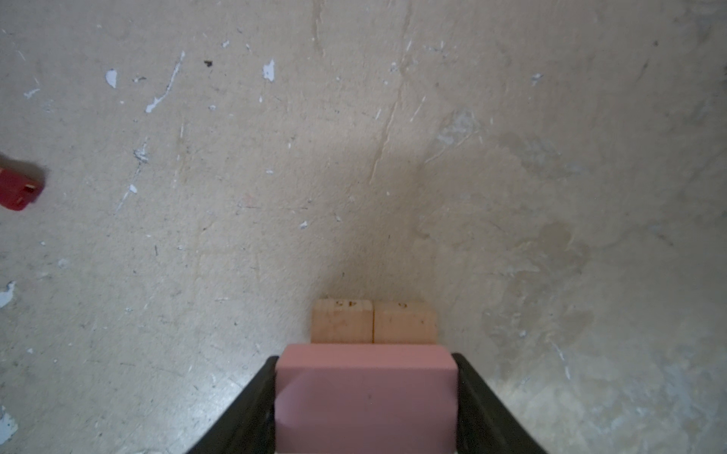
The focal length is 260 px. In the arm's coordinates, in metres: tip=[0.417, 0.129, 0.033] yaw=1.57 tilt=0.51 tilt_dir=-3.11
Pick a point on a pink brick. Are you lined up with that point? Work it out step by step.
Pink brick: pixel (365, 396)
Going straight down, the gripper lands at: (359, 371)
Gap right in the picture ≈ 0.003 m
Gap up in the picture ≈ 0.002 m
Picture right, in the arm's axes = (cos(yaw), sin(yaw)) = (cos(1.57), sin(1.57)) = (0.001, 1.000)
Picture up, in the arm's axes = (-sin(yaw), cos(yaw)) = (-1.000, 0.001)
Move = gap right × picture right + gap up × picture up = 0.003 × (0.001, 1.000) + 0.002 × (-1.000, 0.001) = (-0.002, 0.003) m
Goal = tip + move = (0.417, 0.129) + (-0.002, 0.003) = (0.415, 0.132) m
Length of the move = √((-0.002)² + 0.003²) = 0.004 m
Lined up (within 0.02 m)? 0.004 < 0.02, so yes
